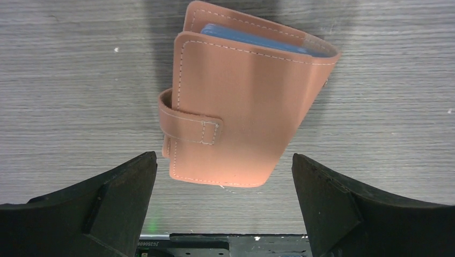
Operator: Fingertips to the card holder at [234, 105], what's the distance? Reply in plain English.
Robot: roughly 5 centimetres
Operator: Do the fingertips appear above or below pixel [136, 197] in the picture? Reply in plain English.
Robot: The fingertips appear above pixel [136, 197] in the picture.
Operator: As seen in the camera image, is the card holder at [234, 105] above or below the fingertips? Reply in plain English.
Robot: In the camera image, the card holder at [234, 105] is above the fingertips.
